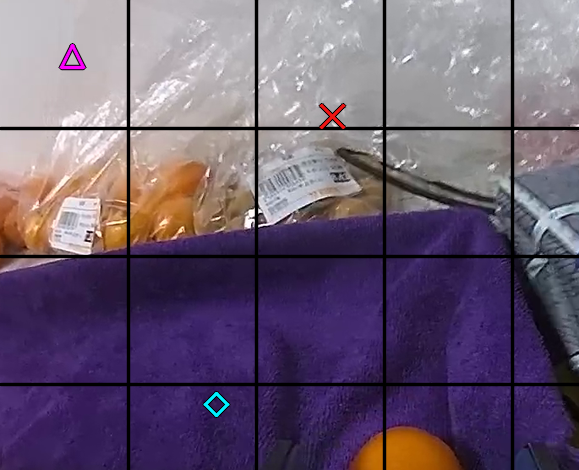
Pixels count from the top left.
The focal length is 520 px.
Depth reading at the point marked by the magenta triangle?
15.5 inches
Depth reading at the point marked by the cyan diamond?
7.6 inches
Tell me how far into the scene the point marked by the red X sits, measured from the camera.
11.8 inches
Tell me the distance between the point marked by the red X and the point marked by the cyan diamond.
7.0 inches
